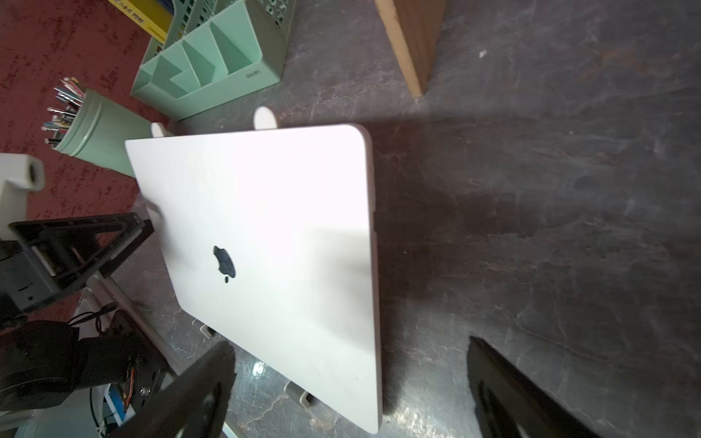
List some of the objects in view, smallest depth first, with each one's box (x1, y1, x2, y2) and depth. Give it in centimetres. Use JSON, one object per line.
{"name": "wooden board", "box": [126, 125, 382, 433], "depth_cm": 18.3}
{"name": "wooden board", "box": [375, 0, 446, 97], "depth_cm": 21.5}
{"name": "green pen cup", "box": [53, 89, 152, 177], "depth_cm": 38.7}
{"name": "green desk organizer", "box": [131, 0, 295, 120], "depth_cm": 44.6}

